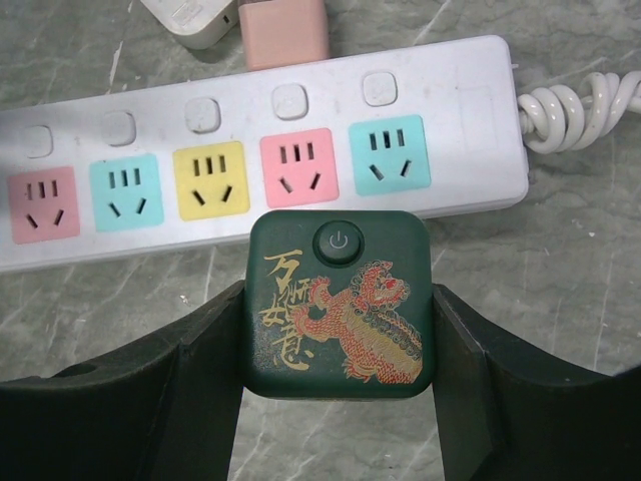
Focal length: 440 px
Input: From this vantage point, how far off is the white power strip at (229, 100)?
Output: 20.8 centimeters
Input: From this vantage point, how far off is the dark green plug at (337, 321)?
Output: 12.6 centimeters
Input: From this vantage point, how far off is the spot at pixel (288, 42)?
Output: 20.8 centimeters
